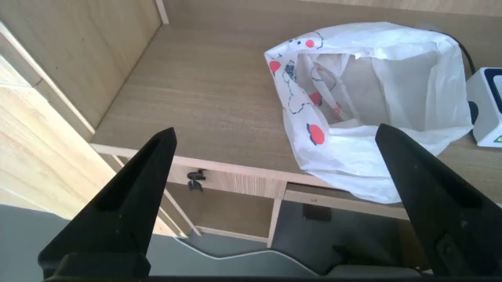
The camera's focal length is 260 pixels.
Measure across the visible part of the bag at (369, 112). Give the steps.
Real span ≈ 27.3 cm
Edge pixels: (287, 135), (466, 86)
Span in pixels = √((466 − 287)² + (135 − 86)²) = 186 px
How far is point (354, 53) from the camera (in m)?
0.450
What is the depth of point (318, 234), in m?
1.025
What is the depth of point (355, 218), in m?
1.063
